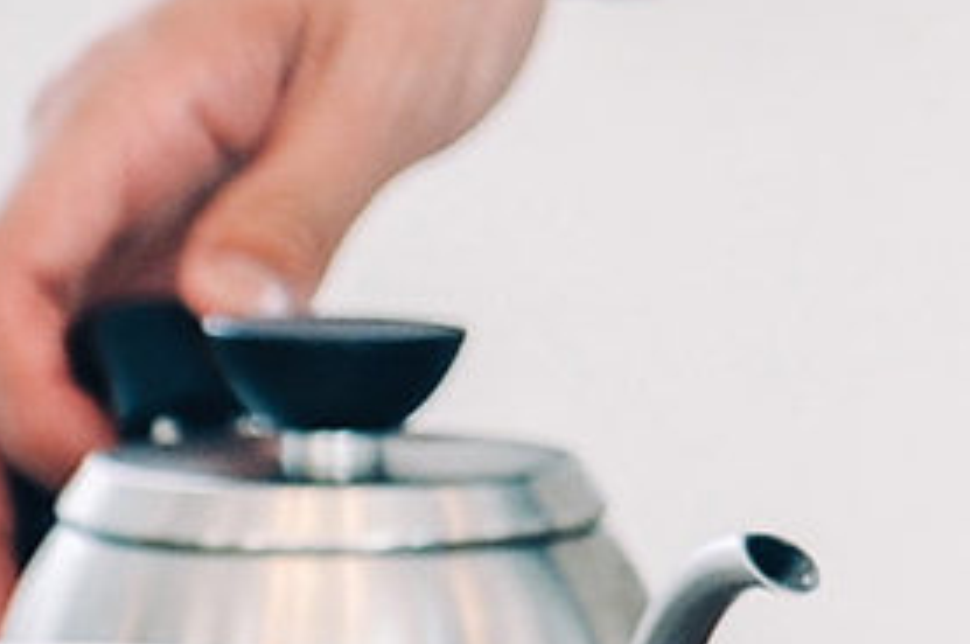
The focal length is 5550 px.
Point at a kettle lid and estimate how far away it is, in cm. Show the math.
Location: (299, 439)
Edge pixels: (82, 383), (600, 502)
Size in pixels = sqrt((600 - 82)^2 + (502 - 383)^2) = 531 px
Physical size: about 9.1 cm
Depth = focal length * physical size / size in pixels = 5550 * 9.1 / 531 = 95.1 cm
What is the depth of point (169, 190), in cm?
120.9
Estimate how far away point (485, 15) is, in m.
1.256
